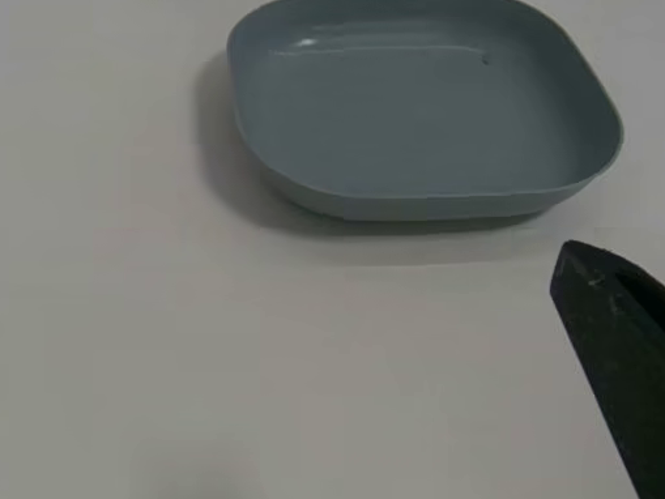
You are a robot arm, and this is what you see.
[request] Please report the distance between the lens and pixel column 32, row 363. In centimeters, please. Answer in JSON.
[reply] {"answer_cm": 24.0}
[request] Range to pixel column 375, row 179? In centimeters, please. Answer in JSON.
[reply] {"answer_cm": 30.8}
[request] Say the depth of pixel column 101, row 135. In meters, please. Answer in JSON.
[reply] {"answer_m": 0.322}
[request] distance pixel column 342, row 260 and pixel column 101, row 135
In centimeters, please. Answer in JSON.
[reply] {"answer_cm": 11.1}
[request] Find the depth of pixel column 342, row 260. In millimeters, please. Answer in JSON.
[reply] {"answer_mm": 285}
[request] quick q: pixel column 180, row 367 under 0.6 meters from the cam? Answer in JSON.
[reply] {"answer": true}
